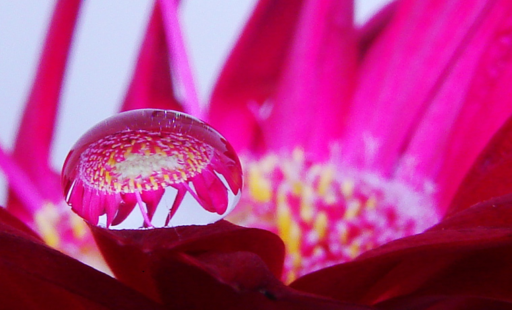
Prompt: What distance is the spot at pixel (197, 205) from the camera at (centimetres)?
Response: 3.1 centimetres

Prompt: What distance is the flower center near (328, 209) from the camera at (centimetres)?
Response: 5.3 centimetres

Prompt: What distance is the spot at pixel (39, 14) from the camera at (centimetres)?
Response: 6.3 centimetres

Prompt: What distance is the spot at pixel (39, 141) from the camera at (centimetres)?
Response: 6.2 centimetres

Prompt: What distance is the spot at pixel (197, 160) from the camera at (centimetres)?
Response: 3.2 centimetres

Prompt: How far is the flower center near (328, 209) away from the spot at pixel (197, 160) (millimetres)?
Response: 22 millimetres

